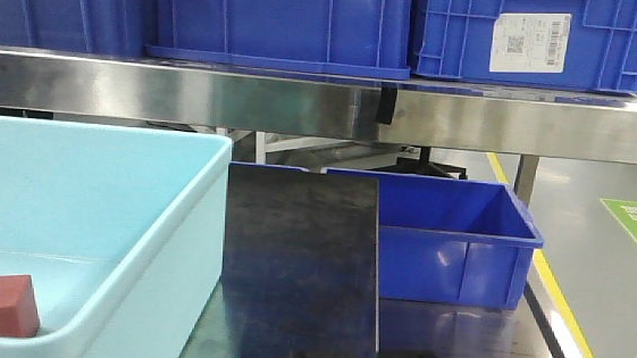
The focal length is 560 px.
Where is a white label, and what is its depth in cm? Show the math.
Location: (529, 40)
Opposite edges: (492, 42), (567, 44)
Size in the image = sqrt((567 - 492)^2 + (44 - 42)^2) = 75 px
Actual size ≈ 9.5 cm
Depth = focal length * actual size / size in the image = 560 * 9.5 / 75 = 70.9 cm
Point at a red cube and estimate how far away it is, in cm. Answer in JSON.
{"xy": [18, 306], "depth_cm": 28.7}
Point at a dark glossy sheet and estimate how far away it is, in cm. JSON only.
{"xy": [303, 256], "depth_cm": 44.7}
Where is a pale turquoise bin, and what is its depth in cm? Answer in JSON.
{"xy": [134, 323], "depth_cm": 23.5}
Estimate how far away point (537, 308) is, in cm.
111.1
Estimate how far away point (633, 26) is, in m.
0.704
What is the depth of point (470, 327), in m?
1.068
